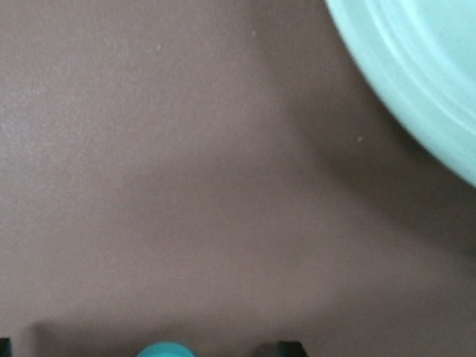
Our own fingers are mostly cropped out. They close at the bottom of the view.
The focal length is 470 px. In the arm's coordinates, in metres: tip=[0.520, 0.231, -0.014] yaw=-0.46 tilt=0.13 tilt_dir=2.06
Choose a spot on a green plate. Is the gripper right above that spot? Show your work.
Green plate: at (447, 22)
Spot straight below the gripper: (148, 353)
Gap right in the image ≈ 0.089 m
Gap up in the image ≈ 0.106 m
Image right, in the arm's axes = (cos(yaw), sin(yaw)) = (cos(-0.46), sin(-0.46)) = (0.896, -0.444)
Image up, in the arm's axes = (-sin(yaw), cos(yaw)) = (0.444, 0.896)
Move = gap right × image right + gap up × image up = 0.089 × (0.896, -0.444) + 0.106 × (0.444, 0.896) = (0.127, 0.055) m
New position = tip + move = (0.520, 0.231) + (0.127, 0.055) = (0.647, 0.286) m
Distance to move = √(0.127² + 0.055²) = 0.138 m
Lined up (within 0.02 m)? 0.138 ≥ 0.02, so no
